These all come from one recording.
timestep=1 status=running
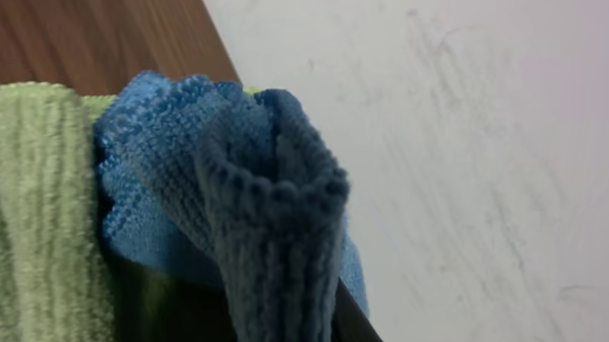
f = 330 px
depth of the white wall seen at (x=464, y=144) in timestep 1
That's 0.258 m.
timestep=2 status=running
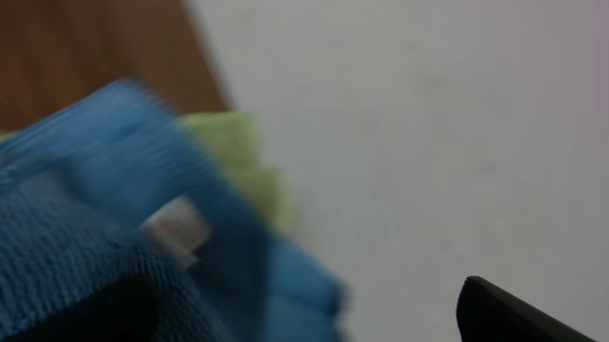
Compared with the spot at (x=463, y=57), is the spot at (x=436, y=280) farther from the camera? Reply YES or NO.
YES
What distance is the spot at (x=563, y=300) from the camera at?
It's roughly 0.241 m from the lens.
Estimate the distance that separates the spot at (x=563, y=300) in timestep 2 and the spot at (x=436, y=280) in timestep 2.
approx 0.088 m
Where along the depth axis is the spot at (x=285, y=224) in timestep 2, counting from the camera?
The camera is 0.297 m from the spot at (x=285, y=224) in timestep 2.
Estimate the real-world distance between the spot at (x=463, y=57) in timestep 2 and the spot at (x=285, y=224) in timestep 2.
It comes to 0.195 m.
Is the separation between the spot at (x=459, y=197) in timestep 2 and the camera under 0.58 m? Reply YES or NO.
YES
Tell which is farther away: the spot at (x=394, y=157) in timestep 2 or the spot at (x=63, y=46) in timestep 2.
The spot at (x=394, y=157) in timestep 2 is deeper.
